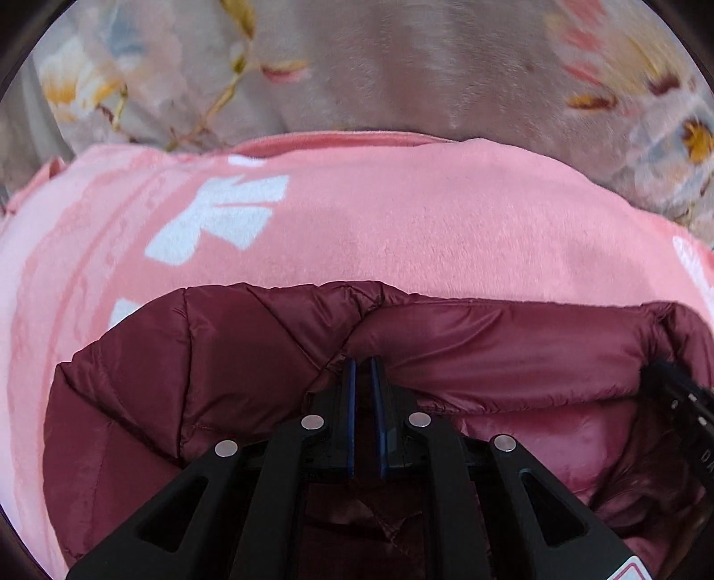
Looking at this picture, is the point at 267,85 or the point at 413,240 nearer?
the point at 413,240

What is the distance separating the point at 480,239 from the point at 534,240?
38 mm

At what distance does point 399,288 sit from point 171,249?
15.1 cm

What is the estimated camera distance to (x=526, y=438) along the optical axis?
90 millimetres

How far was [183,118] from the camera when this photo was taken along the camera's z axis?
0.20m

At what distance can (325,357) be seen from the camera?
118mm

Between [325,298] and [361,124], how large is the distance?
17.7cm

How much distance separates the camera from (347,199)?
173 millimetres

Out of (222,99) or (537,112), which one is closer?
(537,112)

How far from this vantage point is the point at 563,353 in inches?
3.94

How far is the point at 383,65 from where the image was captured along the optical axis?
14.9cm

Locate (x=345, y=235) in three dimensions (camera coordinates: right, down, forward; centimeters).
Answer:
(-0.7, -3.7, 15.7)

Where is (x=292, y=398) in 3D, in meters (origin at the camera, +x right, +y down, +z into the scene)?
(-0.026, 0.039, 0.103)

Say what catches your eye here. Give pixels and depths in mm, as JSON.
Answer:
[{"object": "pink blanket", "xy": [401, 222], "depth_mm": 158}, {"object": "maroon quilted puffer jacket", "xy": [222, 357], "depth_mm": 100}]

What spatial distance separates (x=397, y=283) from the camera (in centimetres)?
14.1

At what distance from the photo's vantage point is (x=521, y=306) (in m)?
0.12

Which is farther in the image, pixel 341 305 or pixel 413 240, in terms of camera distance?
pixel 413 240

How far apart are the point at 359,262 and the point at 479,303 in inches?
2.59
